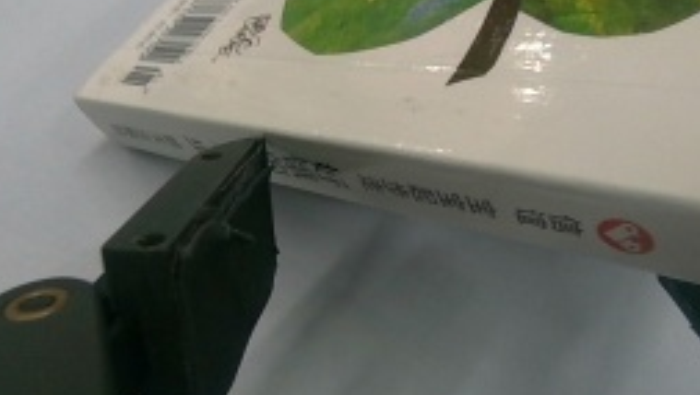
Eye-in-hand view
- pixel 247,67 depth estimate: 4.3in
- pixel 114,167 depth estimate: 5.8in
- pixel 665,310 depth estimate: 5.1in
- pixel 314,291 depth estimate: 5.3in
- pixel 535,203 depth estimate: 3.0in
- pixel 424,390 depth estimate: 4.9in
